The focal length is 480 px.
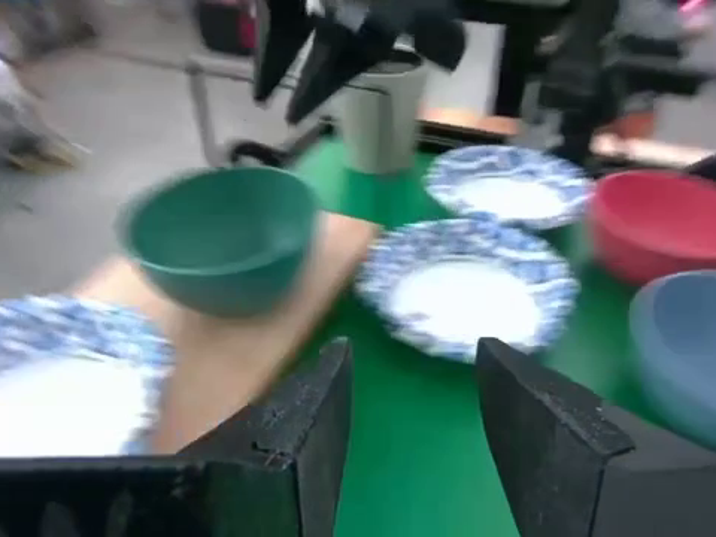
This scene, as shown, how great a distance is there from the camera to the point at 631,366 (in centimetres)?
39.1

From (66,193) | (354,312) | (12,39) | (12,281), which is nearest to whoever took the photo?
(354,312)

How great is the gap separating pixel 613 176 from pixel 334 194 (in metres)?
0.317

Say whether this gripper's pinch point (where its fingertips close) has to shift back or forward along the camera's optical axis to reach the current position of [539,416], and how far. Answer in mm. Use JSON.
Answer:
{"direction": "back", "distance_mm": 36}

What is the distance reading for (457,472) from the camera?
12.78 inches

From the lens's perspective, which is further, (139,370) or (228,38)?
(228,38)

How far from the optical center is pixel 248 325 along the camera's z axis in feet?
1.233

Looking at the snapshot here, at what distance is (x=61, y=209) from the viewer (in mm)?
2169

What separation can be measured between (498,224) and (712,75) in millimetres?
641

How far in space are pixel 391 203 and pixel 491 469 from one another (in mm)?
346

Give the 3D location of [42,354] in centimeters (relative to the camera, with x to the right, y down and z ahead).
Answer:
(-21.7, 5.9, 33.5)

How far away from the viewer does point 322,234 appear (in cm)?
46.7

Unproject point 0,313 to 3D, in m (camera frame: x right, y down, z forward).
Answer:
(-0.239, 0.031, 0.326)

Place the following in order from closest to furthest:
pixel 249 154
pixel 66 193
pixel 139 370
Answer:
1. pixel 139 370
2. pixel 249 154
3. pixel 66 193

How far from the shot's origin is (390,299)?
442 mm

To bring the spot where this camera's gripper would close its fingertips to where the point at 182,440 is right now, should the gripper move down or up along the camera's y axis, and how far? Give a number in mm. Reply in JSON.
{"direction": "down", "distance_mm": 87}

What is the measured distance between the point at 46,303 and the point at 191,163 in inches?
92.77

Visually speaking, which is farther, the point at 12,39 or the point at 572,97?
the point at 12,39

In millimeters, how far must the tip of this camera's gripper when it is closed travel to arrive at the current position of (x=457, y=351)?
256

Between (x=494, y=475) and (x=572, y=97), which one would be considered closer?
(x=494, y=475)

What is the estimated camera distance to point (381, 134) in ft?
1.982

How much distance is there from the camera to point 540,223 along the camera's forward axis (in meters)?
0.482

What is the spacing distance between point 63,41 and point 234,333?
4.477 m

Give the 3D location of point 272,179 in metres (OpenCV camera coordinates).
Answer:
(-0.073, -0.076, 0.417)

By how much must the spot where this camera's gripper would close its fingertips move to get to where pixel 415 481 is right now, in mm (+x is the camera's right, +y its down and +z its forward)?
(25, 122, 212)

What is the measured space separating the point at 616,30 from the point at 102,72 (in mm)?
3921

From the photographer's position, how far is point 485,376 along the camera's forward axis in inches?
3.86
